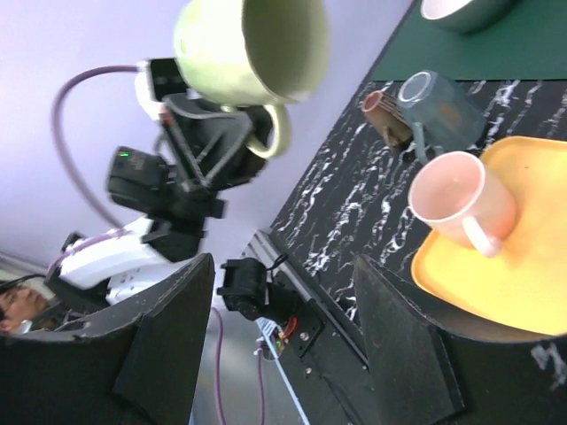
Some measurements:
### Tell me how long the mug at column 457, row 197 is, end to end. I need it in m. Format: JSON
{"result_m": 0.116}

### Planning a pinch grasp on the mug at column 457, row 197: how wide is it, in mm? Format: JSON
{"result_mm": 81}

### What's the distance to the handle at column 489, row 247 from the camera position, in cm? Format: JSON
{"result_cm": 32.5}

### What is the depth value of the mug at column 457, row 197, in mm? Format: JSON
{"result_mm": 421}

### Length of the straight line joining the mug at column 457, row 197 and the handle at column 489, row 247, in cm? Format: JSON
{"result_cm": 11.1}

